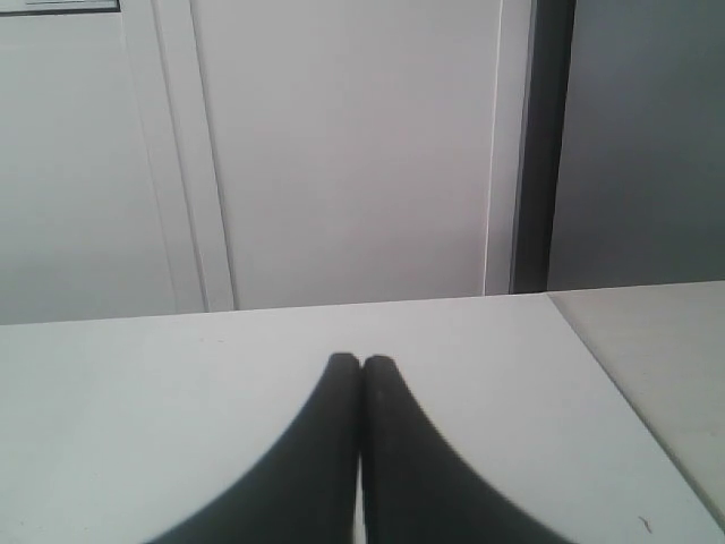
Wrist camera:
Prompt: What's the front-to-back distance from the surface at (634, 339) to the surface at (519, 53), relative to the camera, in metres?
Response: 0.34

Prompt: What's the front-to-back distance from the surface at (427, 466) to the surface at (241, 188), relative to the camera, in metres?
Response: 0.96

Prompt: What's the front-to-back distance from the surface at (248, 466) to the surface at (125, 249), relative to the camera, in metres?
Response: 0.59

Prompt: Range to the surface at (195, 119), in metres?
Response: 0.99

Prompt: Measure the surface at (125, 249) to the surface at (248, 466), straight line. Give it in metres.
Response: 0.71

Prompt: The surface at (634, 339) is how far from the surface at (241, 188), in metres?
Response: 0.70

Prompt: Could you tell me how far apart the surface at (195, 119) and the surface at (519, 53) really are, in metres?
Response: 0.58

